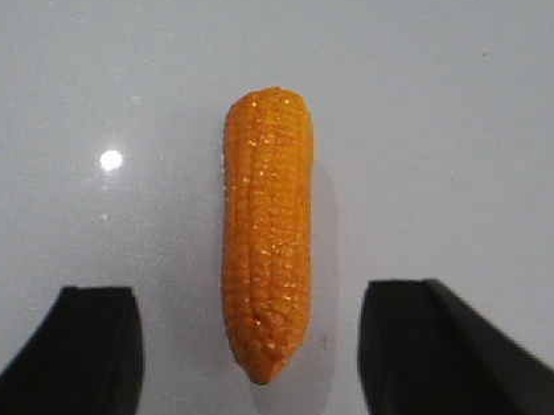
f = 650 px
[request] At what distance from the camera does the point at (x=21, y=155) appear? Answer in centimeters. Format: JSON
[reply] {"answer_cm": 34.2}
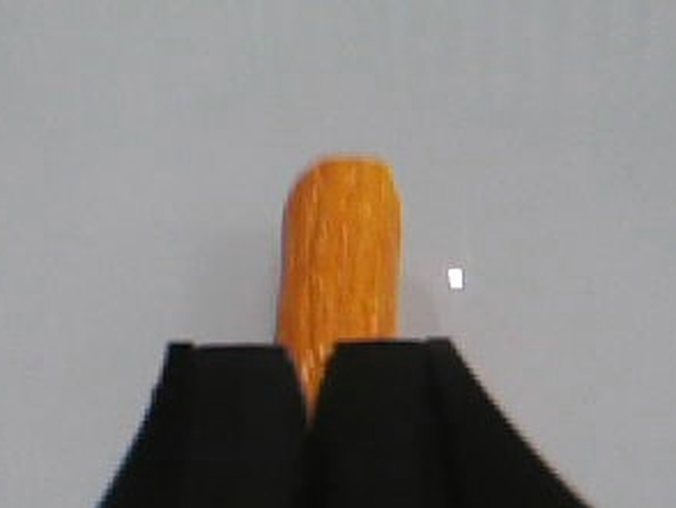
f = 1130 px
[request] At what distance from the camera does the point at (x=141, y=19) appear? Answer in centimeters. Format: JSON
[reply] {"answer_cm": 65.8}
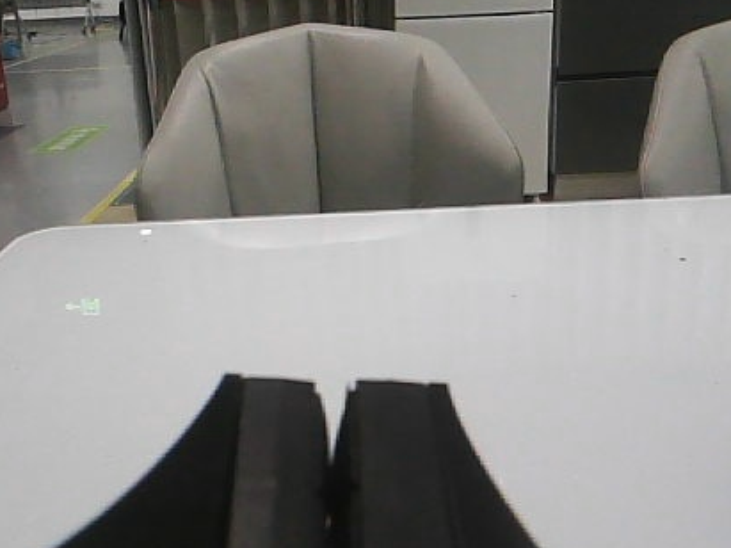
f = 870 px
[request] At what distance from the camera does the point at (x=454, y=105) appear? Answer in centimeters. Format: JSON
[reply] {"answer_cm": 112.1}
